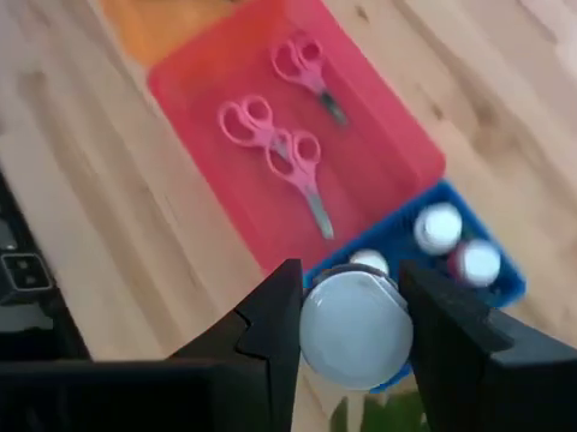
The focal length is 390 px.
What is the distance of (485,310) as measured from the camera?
7.2cm

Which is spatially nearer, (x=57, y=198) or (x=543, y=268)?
(x=543, y=268)

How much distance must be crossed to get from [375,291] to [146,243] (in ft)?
1.248

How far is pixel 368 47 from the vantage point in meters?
0.424

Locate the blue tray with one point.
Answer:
(503, 279)

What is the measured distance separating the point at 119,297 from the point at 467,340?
42.6cm

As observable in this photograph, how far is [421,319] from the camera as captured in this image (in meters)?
0.086

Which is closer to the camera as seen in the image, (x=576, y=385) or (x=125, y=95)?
(x=576, y=385)

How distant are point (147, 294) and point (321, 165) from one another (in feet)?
0.752

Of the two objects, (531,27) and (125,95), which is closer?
(531,27)

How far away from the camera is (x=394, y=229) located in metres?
0.353

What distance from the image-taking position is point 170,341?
41.3 centimetres

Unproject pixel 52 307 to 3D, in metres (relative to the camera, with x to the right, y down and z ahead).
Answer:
(-0.253, 0.099, 0.440)

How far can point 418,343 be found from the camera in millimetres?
87

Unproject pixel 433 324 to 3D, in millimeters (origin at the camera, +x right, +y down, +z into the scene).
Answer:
(30, 23, 79)

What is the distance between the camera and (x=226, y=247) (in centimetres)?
41.7

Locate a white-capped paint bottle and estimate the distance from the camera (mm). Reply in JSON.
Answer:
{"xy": [355, 327], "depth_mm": 94}

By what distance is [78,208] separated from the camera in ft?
1.498

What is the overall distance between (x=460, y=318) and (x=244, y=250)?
35.3cm
